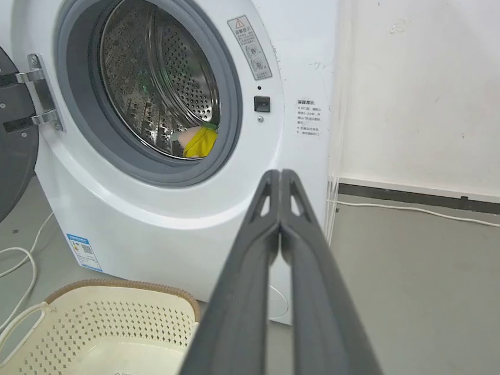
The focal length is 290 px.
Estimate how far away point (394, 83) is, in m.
0.808
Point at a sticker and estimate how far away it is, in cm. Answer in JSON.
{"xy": [240, 25], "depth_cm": 35.9}
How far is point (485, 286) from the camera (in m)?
0.669
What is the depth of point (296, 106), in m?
0.364
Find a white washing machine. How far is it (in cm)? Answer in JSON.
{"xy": [161, 44], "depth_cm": 69.7}
